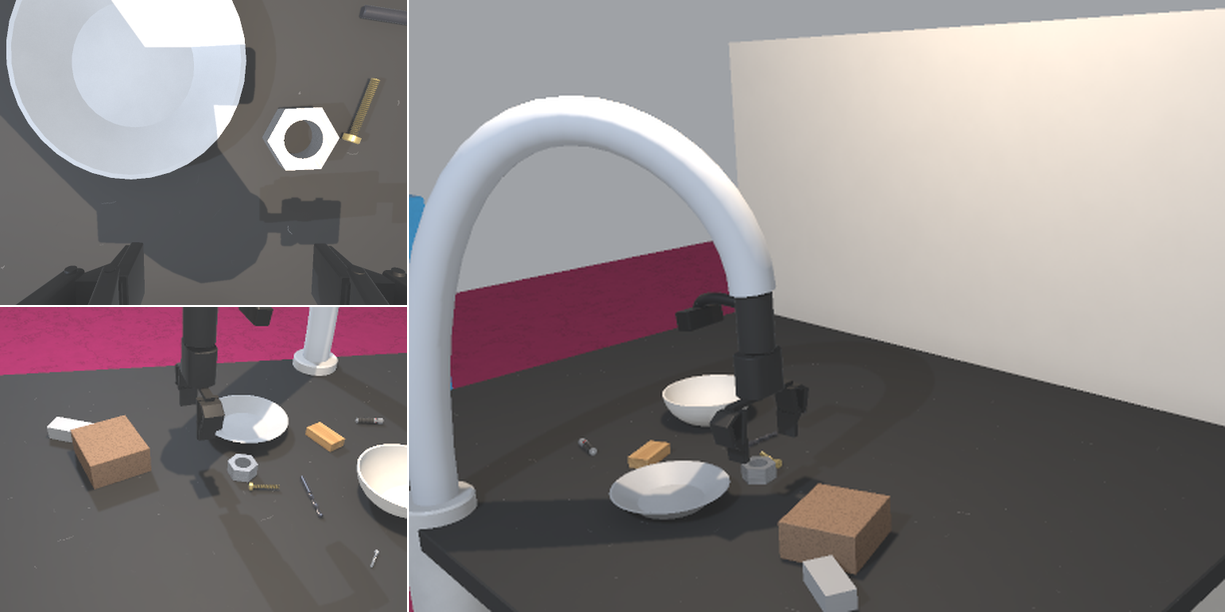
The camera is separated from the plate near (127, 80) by 20.2 cm.
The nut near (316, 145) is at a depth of 19.8 cm.
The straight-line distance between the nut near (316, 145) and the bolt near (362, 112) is 3.7 cm.
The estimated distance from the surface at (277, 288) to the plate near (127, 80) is 18.5 cm.
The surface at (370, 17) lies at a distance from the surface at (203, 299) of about 22.5 cm.
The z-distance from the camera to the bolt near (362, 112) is 19.9 cm.
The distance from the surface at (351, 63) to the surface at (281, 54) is 4.6 cm.
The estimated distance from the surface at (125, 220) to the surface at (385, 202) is 18.6 cm.
